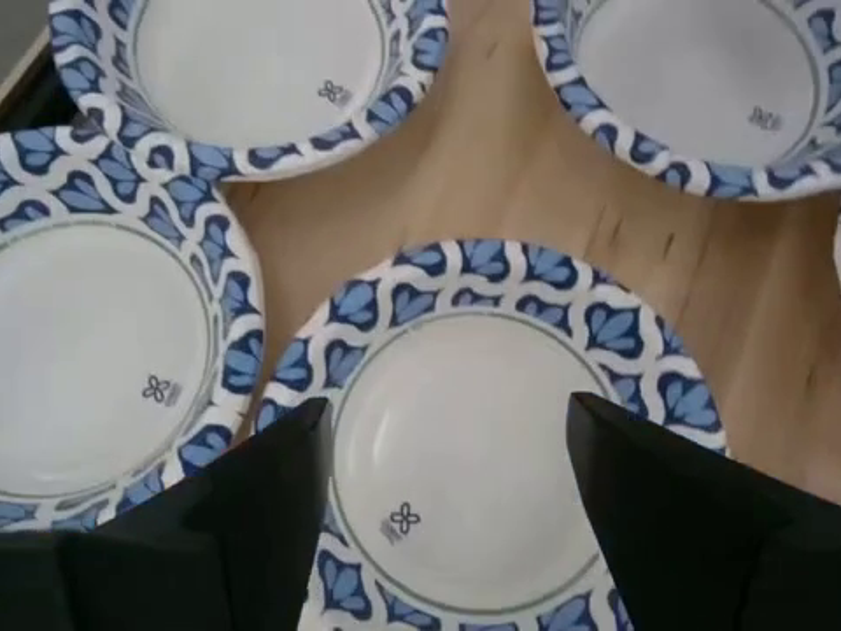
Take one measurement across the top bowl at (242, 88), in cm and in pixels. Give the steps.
Real size ≈ 15.7 cm
Edge pixels: (69, 90), (426, 90)
Size in pixels = 426 - 69 = 357 px
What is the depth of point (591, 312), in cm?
24.3
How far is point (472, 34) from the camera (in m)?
0.317
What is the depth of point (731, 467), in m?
0.073
